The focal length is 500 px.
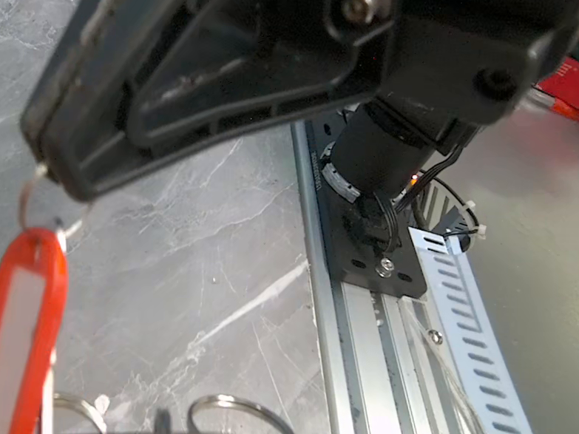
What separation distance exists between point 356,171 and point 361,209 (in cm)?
2.7

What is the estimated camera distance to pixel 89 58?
7.0 cm

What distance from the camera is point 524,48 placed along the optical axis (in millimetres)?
106

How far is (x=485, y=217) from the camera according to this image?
1.625 ft

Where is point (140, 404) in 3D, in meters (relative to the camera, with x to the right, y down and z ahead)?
(-0.073, 0.086, 0.234)

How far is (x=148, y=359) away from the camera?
0.251 m

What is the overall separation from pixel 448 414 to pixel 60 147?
308mm

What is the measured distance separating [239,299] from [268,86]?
0.714ft

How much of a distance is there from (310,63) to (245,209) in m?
0.254

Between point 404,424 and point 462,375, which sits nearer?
point 404,424

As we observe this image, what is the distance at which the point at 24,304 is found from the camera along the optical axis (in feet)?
0.254

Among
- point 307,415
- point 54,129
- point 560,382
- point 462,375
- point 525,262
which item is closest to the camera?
point 54,129

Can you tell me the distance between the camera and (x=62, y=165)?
0.232 ft

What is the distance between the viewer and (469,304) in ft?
1.323

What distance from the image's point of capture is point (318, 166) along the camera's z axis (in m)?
0.425

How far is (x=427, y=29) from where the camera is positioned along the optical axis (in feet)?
0.366

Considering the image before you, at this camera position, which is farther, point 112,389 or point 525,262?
point 525,262

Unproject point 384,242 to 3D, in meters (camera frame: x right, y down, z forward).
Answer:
(0.061, 0.017, 0.384)

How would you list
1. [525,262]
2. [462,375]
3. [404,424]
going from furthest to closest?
[525,262], [462,375], [404,424]

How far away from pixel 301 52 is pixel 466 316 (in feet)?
1.048

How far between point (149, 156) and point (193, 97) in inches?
0.61

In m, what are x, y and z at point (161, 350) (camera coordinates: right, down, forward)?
(-0.069, 0.067, 0.258)

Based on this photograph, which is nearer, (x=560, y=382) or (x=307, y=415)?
(x=307, y=415)
